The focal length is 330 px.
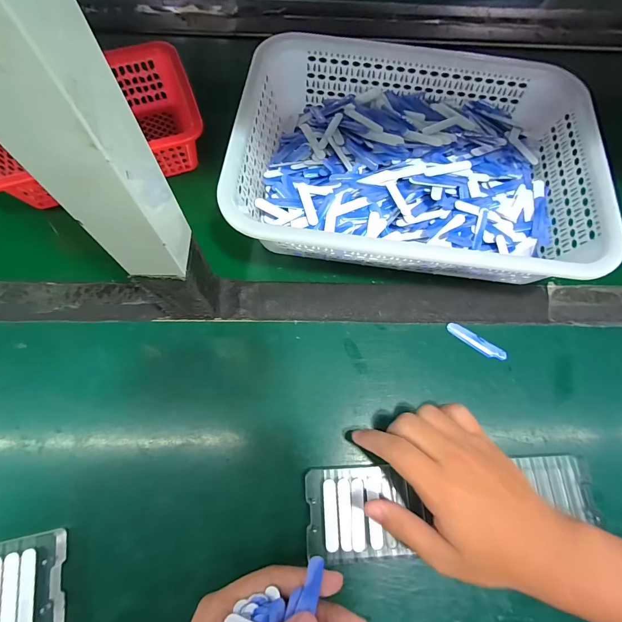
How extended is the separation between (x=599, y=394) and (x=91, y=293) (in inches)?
20.29

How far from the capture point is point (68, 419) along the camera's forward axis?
0.970 ft

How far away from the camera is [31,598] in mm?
244

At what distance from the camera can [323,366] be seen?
1.052 ft

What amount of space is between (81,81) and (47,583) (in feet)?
1.084

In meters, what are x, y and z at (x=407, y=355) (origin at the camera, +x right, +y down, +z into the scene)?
(0.095, 0.044, 0.327)

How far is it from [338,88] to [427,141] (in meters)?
0.134

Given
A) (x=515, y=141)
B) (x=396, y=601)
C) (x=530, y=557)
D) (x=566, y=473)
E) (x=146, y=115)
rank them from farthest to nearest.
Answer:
(x=146, y=115)
(x=515, y=141)
(x=566, y=473)
(x=396, y=601)
(x=530, y=557)

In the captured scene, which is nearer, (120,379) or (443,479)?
(443,479)

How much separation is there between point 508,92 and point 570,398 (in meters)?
0.349

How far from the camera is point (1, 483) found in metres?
0.279

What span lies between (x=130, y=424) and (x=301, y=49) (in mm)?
428

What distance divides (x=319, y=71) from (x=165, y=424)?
0.419 metres

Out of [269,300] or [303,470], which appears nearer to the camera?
[303,470]

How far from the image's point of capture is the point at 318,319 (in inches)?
13.25

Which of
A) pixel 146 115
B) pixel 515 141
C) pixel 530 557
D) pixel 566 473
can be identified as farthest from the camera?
pixel 146 115

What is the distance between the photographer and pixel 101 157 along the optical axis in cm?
14.6

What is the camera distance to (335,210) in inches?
13.84

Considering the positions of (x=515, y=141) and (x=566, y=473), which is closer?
(x=566, y=473)

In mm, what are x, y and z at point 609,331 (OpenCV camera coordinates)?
(311, 22, 343)

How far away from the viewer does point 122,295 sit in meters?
0.340

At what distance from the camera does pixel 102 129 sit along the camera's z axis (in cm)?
14.4

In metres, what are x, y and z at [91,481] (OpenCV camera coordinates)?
(-0.186, 0.145, 0.282)
